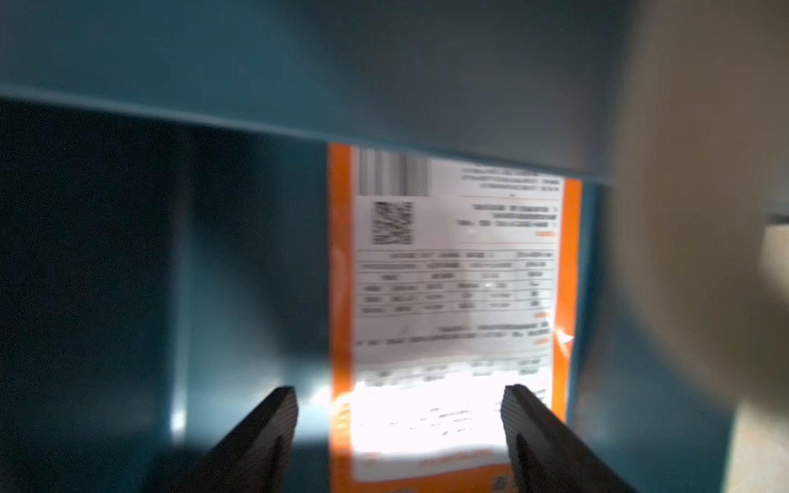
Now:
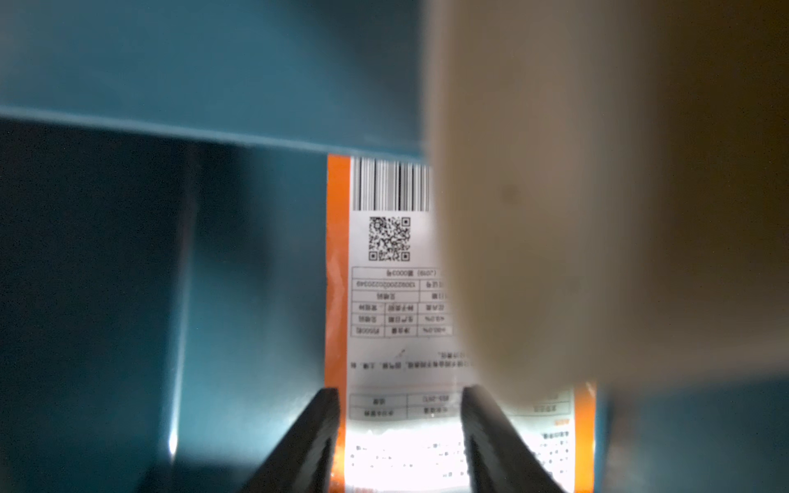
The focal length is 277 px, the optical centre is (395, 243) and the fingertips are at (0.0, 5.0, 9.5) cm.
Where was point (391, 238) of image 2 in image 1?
[394, 222]
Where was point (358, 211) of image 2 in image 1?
[362, 196]
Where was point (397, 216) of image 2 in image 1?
[400, 201]
